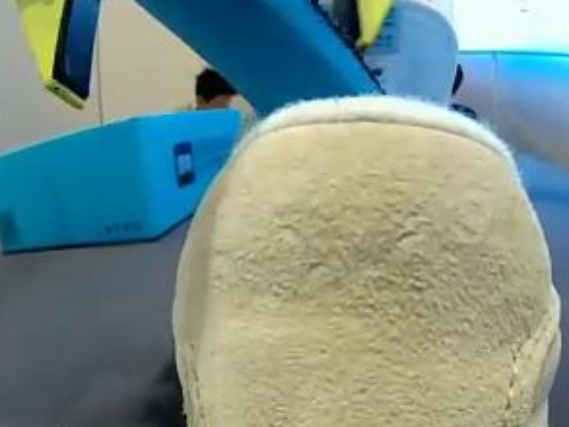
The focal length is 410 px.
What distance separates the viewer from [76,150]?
0.45 metres

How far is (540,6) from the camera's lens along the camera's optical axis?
149.0 centimetres

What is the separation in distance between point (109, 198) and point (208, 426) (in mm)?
447

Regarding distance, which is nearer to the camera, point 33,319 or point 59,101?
point 33,319

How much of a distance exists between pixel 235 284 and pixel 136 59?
9.038 feet

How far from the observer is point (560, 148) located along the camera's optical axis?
177.6 cm

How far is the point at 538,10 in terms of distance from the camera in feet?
4.93

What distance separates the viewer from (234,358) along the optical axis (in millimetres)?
57

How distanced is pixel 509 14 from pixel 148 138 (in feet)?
6.18

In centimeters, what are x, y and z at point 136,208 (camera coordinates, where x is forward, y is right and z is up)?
(45.3, -17.1, 1.0)

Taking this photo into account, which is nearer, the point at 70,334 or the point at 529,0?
the point at 70,334

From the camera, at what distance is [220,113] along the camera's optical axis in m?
0.66

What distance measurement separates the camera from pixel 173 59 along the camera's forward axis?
2564mm

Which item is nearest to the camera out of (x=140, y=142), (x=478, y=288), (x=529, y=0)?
(x=478, y=288)

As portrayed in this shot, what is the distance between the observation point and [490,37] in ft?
5.58

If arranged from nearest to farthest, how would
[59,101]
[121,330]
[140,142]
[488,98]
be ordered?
[121,330] → [140,142] → [488,98] → [59,101]

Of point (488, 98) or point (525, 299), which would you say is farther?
point (488, 98)

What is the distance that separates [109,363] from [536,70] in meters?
2.22

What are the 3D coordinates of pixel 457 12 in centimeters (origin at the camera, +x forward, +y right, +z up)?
(178.1, 80.2, 105.7)

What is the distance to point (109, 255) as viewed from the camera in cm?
43.1

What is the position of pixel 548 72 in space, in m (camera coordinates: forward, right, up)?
(1.716, 1.294, 0.789)

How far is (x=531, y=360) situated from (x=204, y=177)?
575 millimetres

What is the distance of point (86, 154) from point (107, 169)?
36mm
